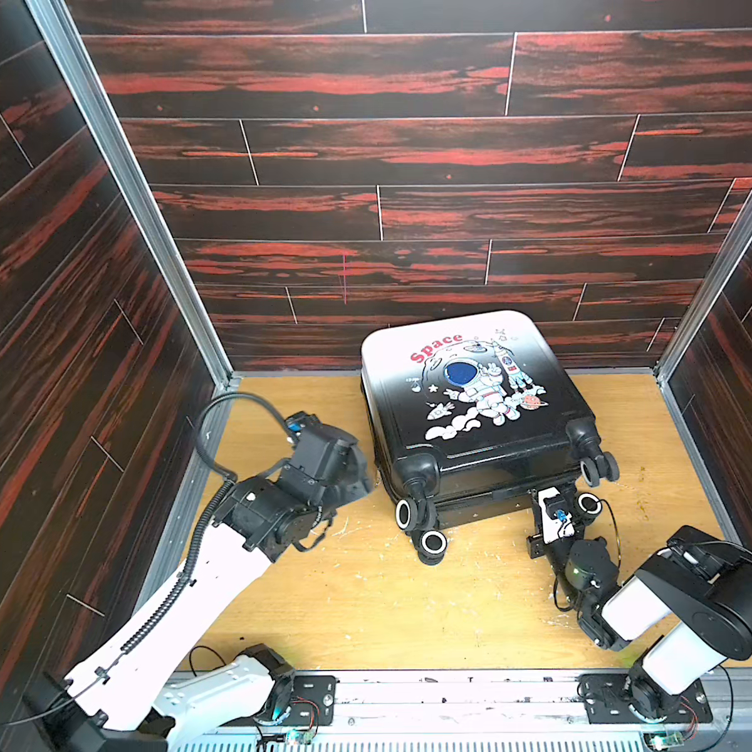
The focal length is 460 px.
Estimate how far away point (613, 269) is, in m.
1.009
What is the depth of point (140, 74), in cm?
74.1
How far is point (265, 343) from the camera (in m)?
1.170
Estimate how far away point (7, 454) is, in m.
0.616
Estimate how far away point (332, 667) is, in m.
0.786
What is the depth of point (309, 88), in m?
0.753
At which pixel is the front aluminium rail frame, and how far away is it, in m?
(375, 712), 0.747 m
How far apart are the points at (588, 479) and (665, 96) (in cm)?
65.2
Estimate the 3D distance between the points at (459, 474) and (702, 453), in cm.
69.8
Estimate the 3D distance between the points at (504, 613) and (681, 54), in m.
0.970
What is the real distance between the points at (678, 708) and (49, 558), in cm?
96.8
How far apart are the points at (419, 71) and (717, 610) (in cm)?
84.2
